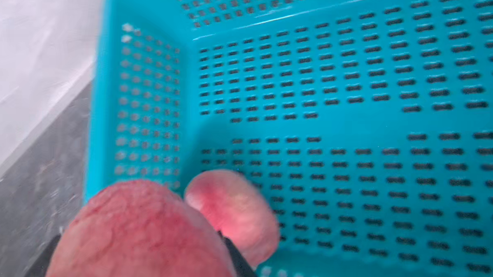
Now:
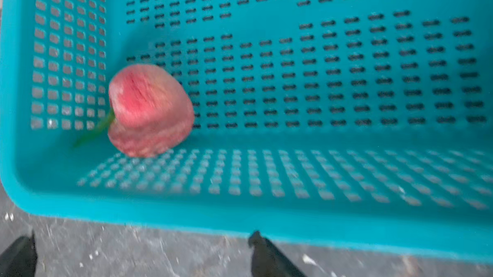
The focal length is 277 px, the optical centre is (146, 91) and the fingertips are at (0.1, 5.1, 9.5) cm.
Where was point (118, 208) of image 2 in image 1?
out of view
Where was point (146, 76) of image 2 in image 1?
[225, 192]
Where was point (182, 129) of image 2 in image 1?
[266, 251]
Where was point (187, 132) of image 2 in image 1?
[271, 252]
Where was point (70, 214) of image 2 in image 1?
out of view
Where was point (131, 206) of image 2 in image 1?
out of view
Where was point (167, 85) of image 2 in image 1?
[248, 202]
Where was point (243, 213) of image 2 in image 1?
out of view
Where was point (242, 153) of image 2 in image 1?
out of view
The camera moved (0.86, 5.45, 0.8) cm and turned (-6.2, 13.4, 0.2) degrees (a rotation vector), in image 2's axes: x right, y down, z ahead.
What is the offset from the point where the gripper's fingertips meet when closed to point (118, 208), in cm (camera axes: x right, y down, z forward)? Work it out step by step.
In image 1: out of view, so can't triangulate
Depth by eye ≈ 14.9 cm
Right of the camera ≈ -1.5 cm
Down from the camera ≈ 5.9 cm
From the fingertips = (right, down, depth) − fingertips = (-1.5, 5.9, 14.9) − (0.1, 5.1, 9.5) = (-1.6, 0.8, 5.4) cm
Would the fingertips close on that exact spot? no
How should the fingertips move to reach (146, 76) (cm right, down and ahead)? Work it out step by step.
In image 1: (225, 192)
Lens distortion: small, but non-square pixels can throw off triangulation
Depth by eye ≈ 19.9 cm
Right of the camera = (x − centre x) × depth ÷ focal length = (146 − 146) × 19.9 ÷ 277 = 0.0 cm
Down from the camera = (y − centre y) × depth ÷ focal length = (76 − 91) × 19.9 ÷ 277 = -1.1 cm
From the fingertips = (right, down, depth) − fingertips = (0.0, -1.1, 19.9) − (0.1, 5.1, 9.5) = (-0.1, -6.2, 10.4) cm
Would the fingertips close on that exact spot? no
